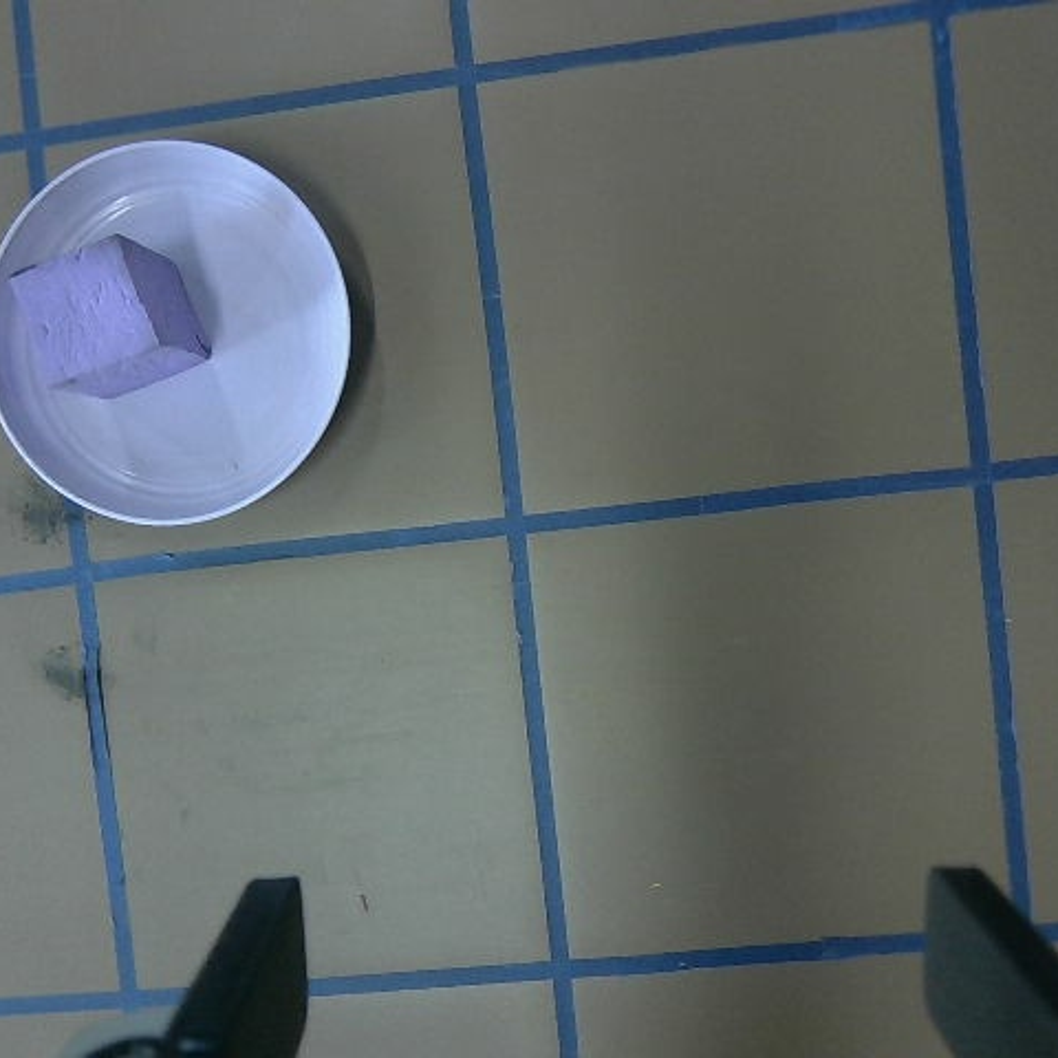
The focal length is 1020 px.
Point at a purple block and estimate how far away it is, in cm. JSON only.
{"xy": [113, 320], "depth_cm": 49.0}
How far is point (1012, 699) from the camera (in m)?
0.522
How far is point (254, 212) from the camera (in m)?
0.540
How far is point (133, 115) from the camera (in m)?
0.553
